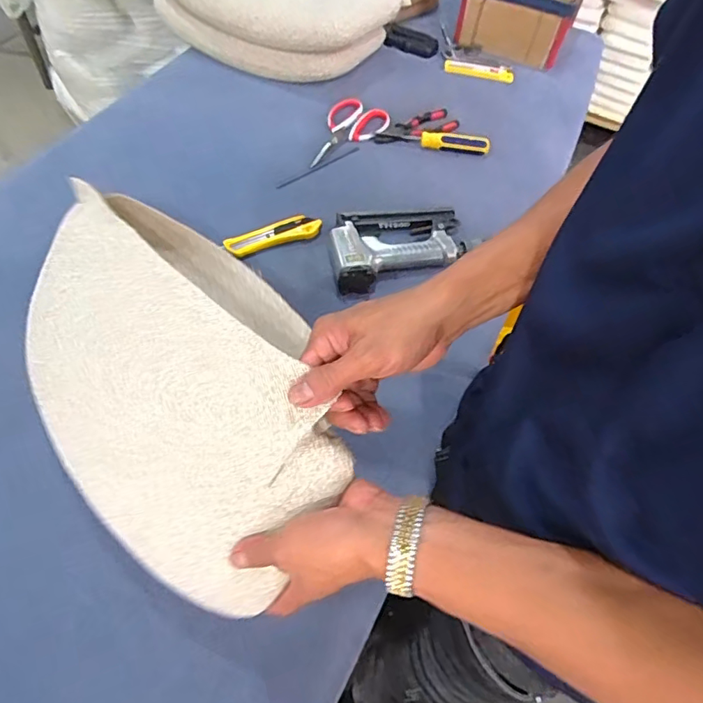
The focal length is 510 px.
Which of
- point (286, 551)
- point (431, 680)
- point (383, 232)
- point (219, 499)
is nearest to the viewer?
point (286, 551)

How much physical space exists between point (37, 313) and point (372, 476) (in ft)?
1.355

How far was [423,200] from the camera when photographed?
83.6cm

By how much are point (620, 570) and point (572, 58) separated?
111.5cm

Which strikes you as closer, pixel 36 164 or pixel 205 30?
pixel 36 164

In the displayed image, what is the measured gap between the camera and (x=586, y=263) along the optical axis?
0.299 m

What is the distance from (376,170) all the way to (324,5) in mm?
300

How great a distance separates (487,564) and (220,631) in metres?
0.281

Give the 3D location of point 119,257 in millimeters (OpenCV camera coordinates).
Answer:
(-210, -85, 465)

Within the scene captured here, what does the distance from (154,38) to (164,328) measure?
1.568 m

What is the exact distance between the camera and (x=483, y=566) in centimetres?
31.0

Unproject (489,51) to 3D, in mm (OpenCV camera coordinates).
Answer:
(287, -620, 1065)

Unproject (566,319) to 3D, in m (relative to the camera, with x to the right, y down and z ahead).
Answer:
(0.132, -0.020, 0.316)

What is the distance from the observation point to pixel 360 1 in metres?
0.879

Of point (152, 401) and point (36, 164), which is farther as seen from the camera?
point (36, 164)

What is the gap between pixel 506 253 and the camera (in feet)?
1.192

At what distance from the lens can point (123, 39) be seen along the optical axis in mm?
1579

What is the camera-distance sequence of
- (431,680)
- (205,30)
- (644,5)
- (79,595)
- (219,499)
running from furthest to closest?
(644,5) → (205,30) → (431,680) → (79,595) → (219,499)

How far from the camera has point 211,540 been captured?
0.407 metres

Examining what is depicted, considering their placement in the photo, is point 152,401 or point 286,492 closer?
point 286,492

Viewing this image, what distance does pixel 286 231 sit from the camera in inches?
28.79

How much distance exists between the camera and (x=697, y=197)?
0.220 m

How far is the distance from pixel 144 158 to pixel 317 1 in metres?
0.409
